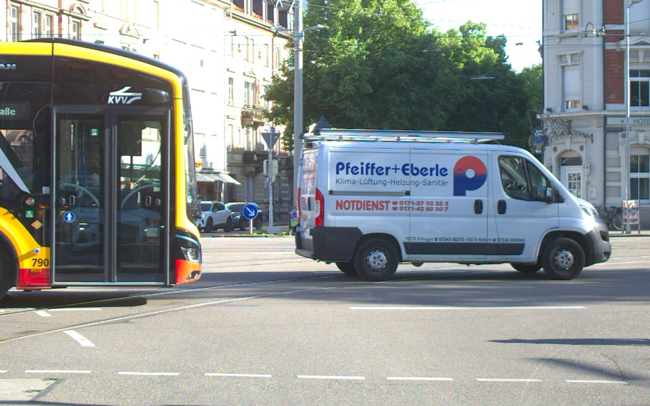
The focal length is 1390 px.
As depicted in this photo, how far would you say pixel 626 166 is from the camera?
57738mm

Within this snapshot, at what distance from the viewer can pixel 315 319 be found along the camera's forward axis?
15.5m

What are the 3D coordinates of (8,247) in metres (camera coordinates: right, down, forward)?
(-3.76, 0.53, 16.51)

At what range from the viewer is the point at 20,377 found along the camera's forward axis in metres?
10.5

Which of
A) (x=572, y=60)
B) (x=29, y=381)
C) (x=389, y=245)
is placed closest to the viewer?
(x=29, y=381)

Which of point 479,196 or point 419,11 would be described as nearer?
point 479,196

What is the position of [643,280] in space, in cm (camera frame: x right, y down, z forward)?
(507, 123, 2231)

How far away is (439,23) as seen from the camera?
233 ft

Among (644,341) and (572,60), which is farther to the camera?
(572,60)

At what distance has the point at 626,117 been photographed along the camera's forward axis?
5762cm

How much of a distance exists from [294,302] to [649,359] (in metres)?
6.09

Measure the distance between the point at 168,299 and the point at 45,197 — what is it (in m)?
2.35

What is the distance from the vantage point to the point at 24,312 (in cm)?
1625

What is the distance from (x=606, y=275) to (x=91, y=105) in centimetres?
1030

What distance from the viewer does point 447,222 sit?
2167 cm

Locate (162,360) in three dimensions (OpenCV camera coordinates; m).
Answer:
(-1.38, 1.33, 11.79)

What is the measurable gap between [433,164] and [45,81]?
23.7 feet

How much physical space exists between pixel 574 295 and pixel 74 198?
701cm

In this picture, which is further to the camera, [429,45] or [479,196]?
[429,45]

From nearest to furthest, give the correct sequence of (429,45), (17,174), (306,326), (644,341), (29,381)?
(29,381), (644,341), (306,326), (17,174), (429,45)

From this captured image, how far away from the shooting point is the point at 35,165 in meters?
16.5

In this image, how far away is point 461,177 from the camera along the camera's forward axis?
71.2 feet

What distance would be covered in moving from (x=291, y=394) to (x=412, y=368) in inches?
73.0
